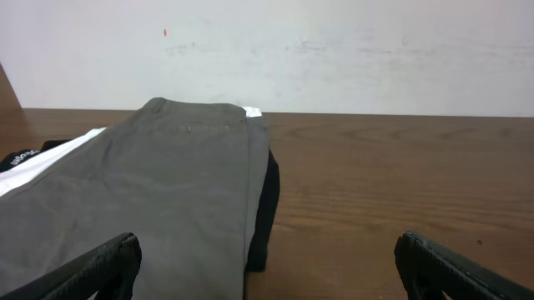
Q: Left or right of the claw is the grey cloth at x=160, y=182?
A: left
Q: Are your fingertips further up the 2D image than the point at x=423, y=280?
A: yes
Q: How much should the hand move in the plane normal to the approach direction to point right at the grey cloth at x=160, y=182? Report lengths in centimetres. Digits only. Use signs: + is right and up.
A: -13.8, -11.5
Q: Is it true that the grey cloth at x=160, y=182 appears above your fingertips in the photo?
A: yes
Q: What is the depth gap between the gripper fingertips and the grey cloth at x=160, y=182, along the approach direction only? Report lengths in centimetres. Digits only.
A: 21.9
